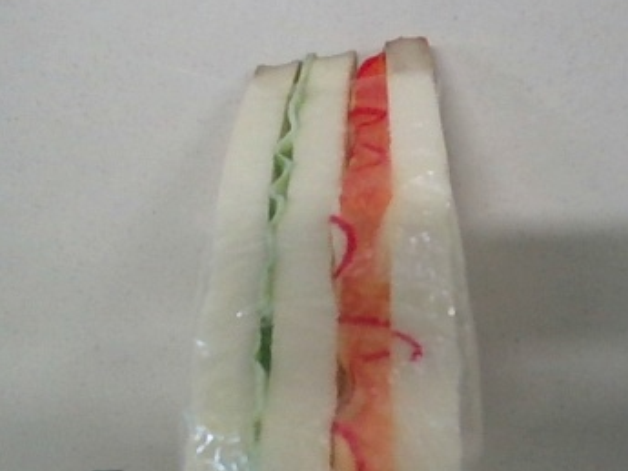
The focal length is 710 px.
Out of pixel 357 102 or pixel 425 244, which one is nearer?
pixel 425 244

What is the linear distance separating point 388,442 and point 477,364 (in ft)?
0.288

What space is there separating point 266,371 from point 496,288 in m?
0.090

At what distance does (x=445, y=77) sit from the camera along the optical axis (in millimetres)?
185

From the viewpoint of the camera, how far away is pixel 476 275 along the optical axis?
7.56 inches

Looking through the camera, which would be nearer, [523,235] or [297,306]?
[297,306]

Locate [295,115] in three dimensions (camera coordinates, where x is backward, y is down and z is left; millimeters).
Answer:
(-168, -28, 4)

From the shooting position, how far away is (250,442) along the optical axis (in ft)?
0.388

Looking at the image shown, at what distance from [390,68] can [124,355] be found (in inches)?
4.41

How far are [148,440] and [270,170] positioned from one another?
0.341 ft

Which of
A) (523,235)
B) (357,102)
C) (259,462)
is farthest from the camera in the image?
(523,235)

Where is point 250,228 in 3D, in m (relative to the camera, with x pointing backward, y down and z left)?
(-0.144, -0.001, 0.013)

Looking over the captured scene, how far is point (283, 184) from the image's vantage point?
150 mm

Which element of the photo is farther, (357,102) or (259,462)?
(357,102)

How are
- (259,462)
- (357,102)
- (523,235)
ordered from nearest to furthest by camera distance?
(259,462), (357,102), (523,235)

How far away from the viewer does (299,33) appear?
7.42 inches

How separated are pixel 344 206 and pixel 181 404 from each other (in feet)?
0.325

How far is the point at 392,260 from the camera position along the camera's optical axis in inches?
5.20

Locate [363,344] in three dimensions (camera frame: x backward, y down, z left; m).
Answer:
(-0.125, 0.019, -0.009)

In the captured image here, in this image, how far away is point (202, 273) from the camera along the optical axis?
0.665 ft

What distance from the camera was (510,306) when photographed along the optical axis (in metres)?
0.192

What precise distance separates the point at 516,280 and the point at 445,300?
0.232 feet

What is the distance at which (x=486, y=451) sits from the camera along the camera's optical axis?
0.654ft
